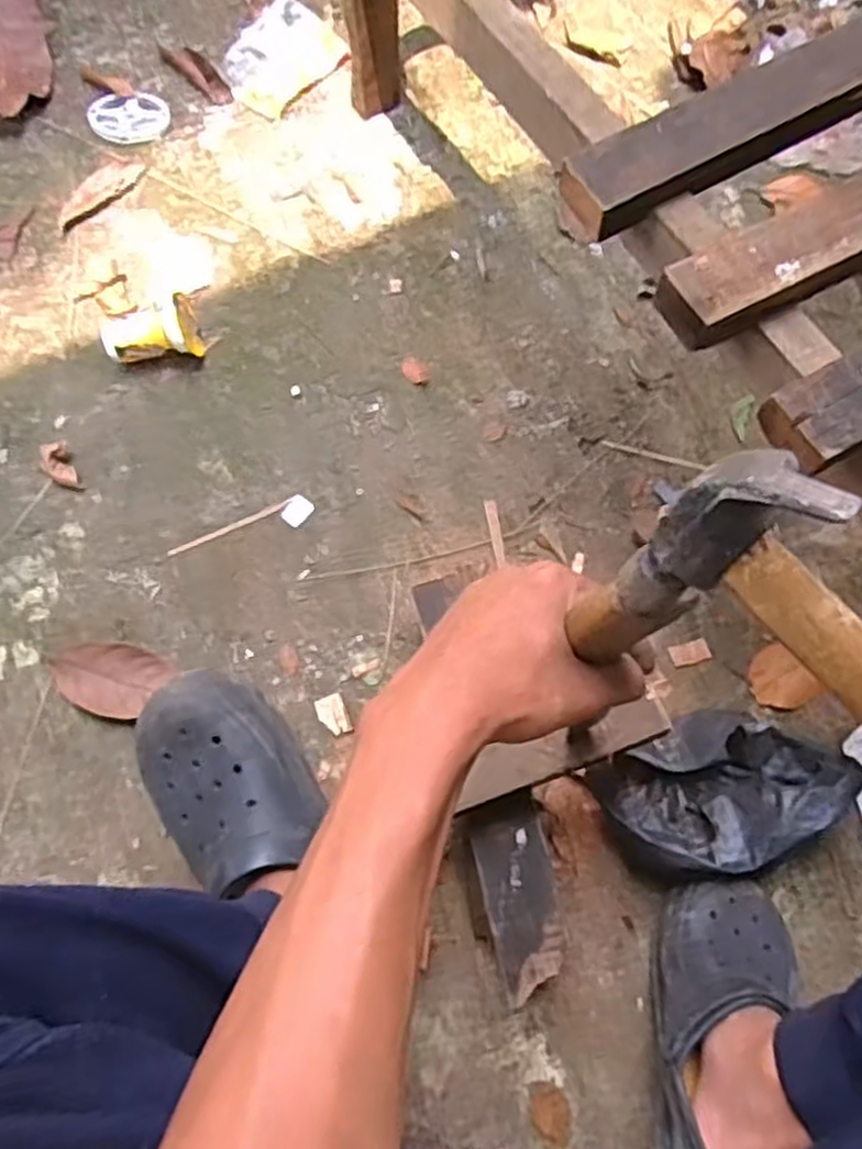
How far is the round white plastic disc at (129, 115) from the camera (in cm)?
106.8
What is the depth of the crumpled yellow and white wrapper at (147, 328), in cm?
93.4
